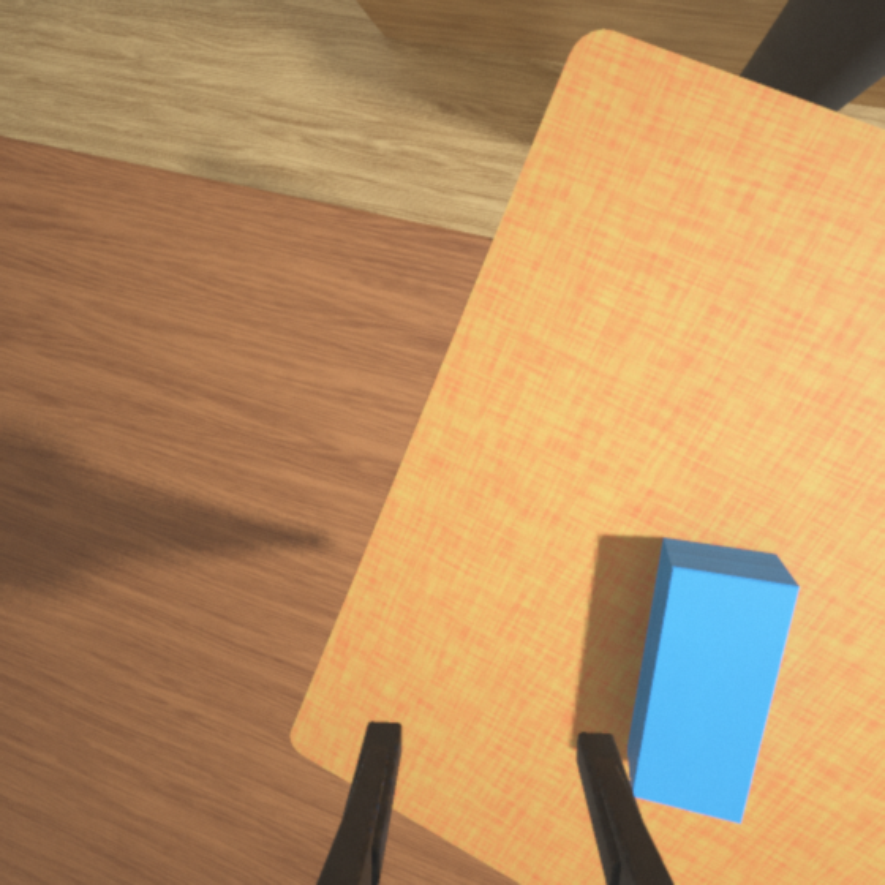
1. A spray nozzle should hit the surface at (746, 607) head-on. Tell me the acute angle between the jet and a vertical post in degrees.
0 deg.
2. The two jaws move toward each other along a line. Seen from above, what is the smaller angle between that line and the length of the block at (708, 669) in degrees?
88 deg.
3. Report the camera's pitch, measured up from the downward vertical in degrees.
21 deg.
